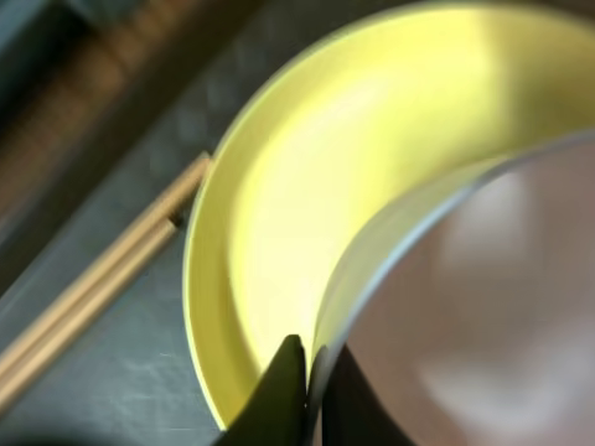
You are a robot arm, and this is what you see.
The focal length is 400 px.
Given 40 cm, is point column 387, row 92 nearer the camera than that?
yes
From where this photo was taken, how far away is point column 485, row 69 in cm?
15.1 cm
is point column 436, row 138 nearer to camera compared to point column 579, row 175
no
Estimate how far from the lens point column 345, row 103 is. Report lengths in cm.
14.8 cm
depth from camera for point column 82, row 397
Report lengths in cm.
16.2 cm
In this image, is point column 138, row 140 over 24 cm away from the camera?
no
